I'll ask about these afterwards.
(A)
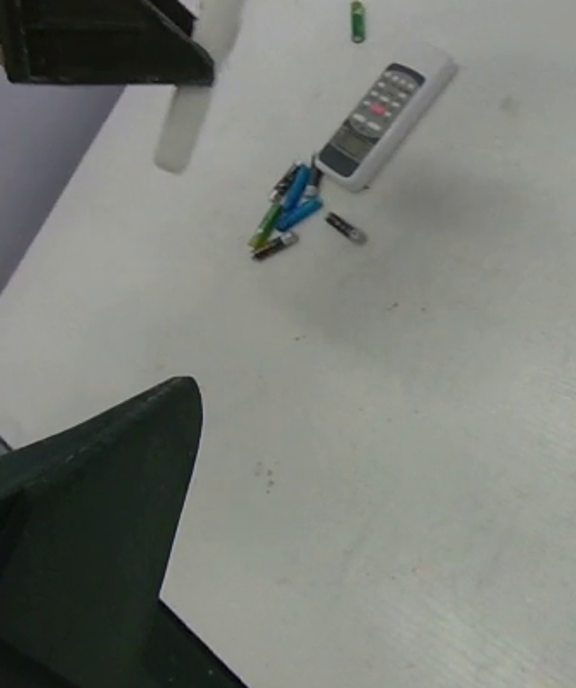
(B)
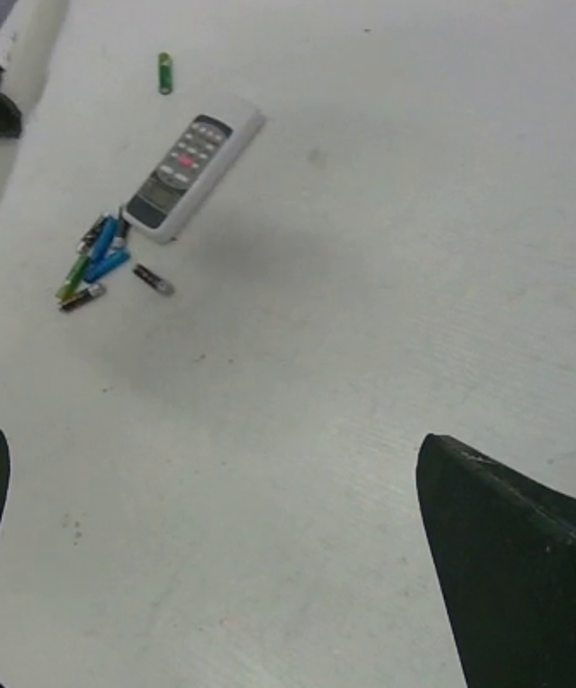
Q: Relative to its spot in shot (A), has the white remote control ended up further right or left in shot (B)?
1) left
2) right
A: 1)
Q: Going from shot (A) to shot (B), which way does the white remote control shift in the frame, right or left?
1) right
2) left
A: 2)
